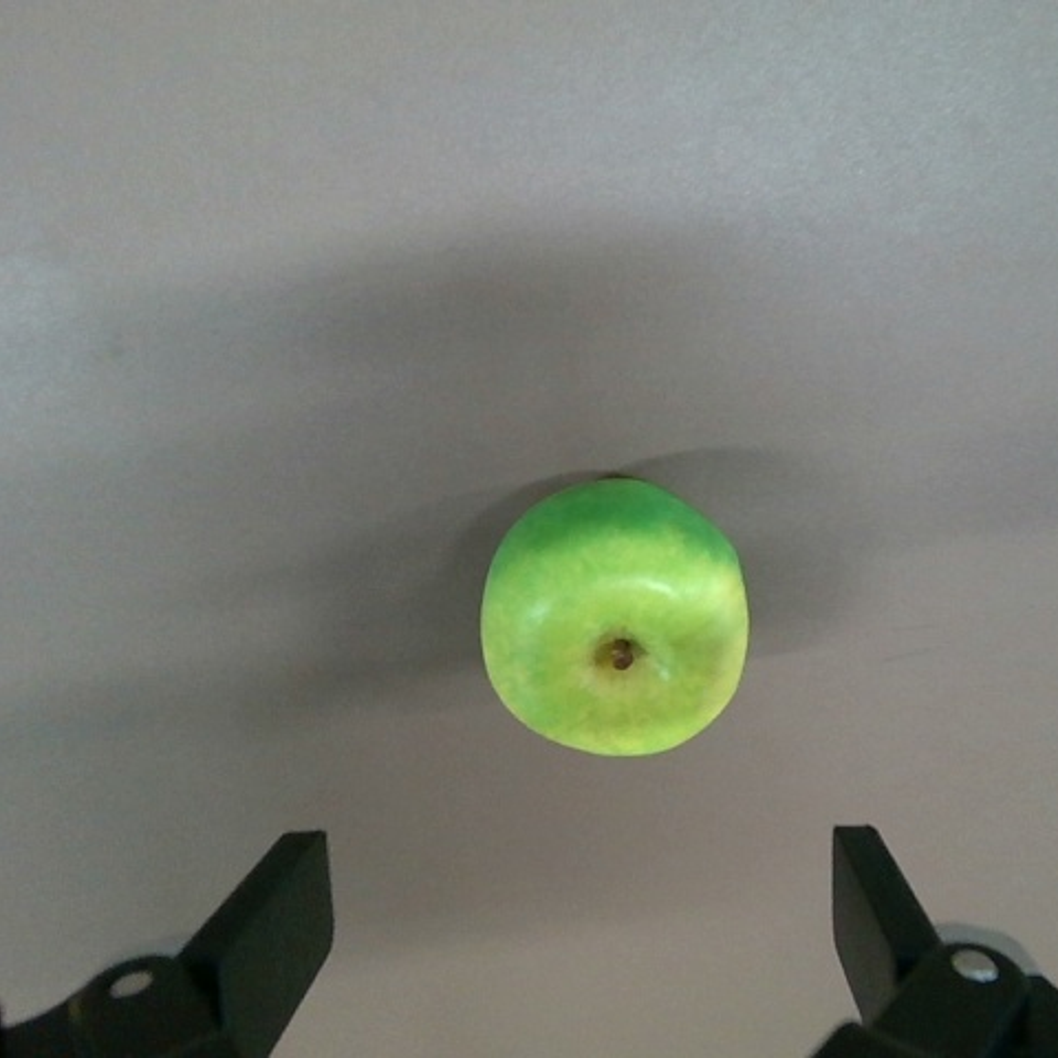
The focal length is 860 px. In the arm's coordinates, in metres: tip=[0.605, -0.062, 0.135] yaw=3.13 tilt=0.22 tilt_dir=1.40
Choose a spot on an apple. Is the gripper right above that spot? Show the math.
Apple: pixel (616, 620)
Going straight down, the gripper lands at: (606, 651)
Offset right in the image ≈ 0.004 m
Offset up in the image ≈ 0.010 m
Image right, in the arm's axes = (cos(yaw), sin(yaw)) = (cos(3.13), sin(3.13)) = (-1.000, 0.012)
Image up, in the arm's axes = (-sin(yaw), cos(yaw)) = (-0.012, -1.000)
Move = offset right × image right + offset up × image up = 0.004 × (-1.000, 0.012) + 0.010 × (-0.012, -1.000) = (-0.004, -0.010) m
New position = tip + move = (0.605, -0.062) + (-0.004, -0.010) = (0.601, -0.072) m
Distance to move = √((-0.004)² + (-0.010)²) = 0.011 m
Lined up (within 0.02 m)? 0.011 < 0.02, so yes
